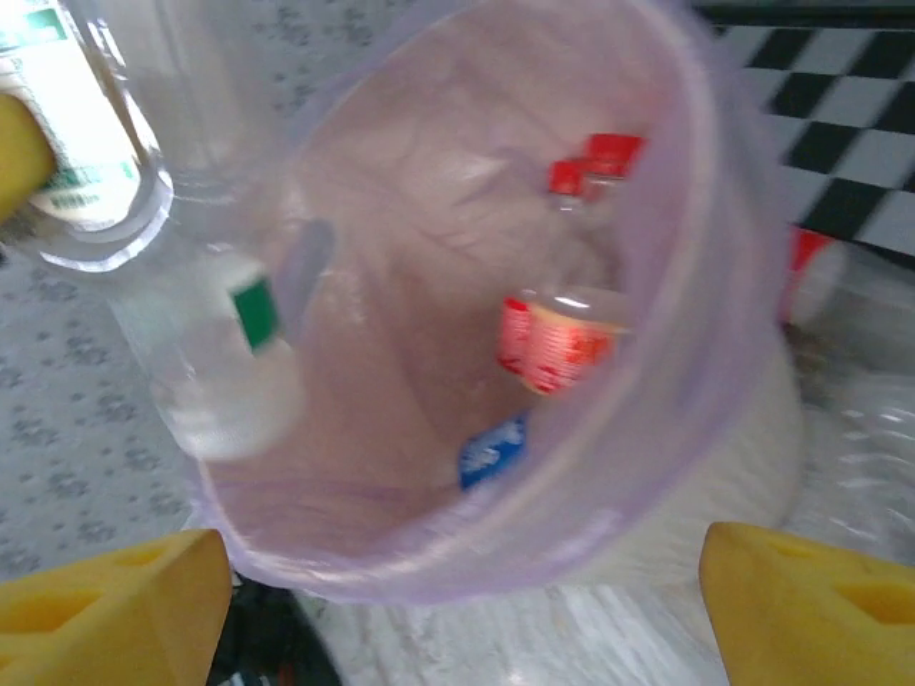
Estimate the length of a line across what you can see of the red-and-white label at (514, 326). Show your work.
True size ≈ 4.4 cm
Endpoints: (510, 370), (518, 299)
Size in pixels = √((518 − 510)² + (370 − 299)²) = 71 px
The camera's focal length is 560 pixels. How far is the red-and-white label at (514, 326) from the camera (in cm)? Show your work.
Depth = focal length × true size / size in pixels = 560 × 4.4 / 71 = 34.7 cm
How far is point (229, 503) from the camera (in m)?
0.239
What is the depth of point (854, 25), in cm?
42.1
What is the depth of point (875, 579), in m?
0.071
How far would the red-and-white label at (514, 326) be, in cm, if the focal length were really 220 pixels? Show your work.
Depth = focal length × true size / size in pixels = 220 × 4.4 / 71 = 13.6 cm
